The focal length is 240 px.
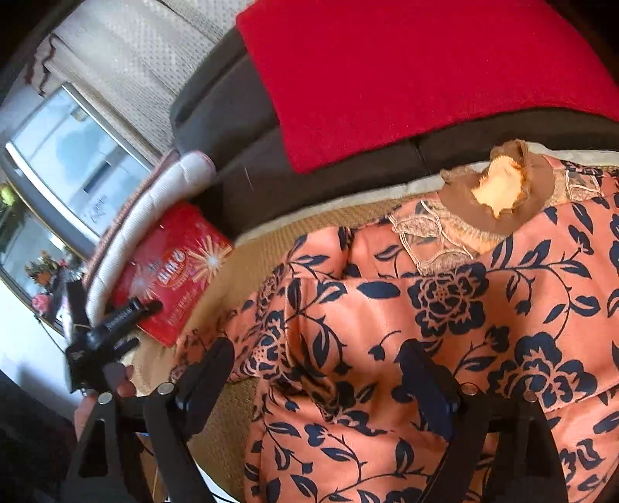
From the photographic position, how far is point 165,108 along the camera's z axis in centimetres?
73.4

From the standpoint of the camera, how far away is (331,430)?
0.18 m

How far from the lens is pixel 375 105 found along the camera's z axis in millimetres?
308

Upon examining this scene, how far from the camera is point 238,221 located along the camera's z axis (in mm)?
600

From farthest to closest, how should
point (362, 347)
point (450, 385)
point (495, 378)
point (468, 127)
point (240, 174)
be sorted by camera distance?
point (240, 174) → point (468, 127) → point (362, 347) → point (495, 378) → point (450, 385)

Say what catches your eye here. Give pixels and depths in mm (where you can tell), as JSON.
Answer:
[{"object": "pale label", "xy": [502, 190], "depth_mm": 178}, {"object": "red cloth", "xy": [406, 70]}, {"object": "garment", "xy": [445, 329], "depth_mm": 163}]

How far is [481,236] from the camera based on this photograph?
0.19m

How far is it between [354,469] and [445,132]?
17.04 inches

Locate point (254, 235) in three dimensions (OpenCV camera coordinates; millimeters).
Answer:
(-139, -85, 546)

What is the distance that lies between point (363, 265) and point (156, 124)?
1.23 metres

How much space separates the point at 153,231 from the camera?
0.45m

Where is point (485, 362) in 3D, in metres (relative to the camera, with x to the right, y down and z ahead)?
(0.115, 0.061, 0.122)

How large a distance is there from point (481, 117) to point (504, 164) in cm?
12.8

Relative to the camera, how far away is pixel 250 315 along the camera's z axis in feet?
1.04

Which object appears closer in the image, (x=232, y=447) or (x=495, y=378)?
(x=495, y=378)

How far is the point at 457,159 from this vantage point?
29.2 cm

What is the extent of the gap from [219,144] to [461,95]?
1.933 feet

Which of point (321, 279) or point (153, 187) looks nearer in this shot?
point (321, 279)
